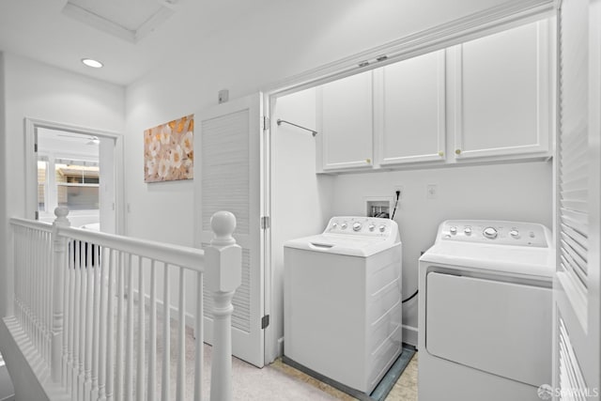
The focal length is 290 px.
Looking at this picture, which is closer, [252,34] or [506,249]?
[506,249]

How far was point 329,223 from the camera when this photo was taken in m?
2.56

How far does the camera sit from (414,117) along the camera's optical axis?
2.12m

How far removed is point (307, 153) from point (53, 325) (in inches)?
80.6

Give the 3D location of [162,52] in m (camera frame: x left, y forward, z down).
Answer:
(1.35, 2.83, -1.46)

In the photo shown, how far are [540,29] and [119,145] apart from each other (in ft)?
13.5

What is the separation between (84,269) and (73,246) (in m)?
0.21

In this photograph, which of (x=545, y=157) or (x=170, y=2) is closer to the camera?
(x=545, y=157)

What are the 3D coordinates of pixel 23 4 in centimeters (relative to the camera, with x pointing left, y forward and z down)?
(204, 212, -144)

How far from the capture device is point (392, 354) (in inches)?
80.4

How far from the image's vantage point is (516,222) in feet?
6.10

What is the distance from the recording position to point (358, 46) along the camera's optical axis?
161 cm

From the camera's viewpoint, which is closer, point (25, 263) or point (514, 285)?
point (514, 285)

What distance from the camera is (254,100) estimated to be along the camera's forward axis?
205 cm

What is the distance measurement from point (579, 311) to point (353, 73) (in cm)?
152

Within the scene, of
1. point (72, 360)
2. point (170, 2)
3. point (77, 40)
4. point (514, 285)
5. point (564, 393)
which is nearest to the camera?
point (564, 393)

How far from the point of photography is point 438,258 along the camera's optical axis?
1.51 meters

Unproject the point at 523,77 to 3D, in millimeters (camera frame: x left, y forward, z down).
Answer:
(-1314, 1693, -725)

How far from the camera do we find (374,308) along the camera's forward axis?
1785mm

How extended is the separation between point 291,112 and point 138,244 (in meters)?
1.68

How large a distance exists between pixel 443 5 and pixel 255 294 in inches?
78.6

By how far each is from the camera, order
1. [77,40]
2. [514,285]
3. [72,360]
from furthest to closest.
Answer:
1. [77,40]
2. [72,360]
3. [514,285]

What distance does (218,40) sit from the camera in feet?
8.02
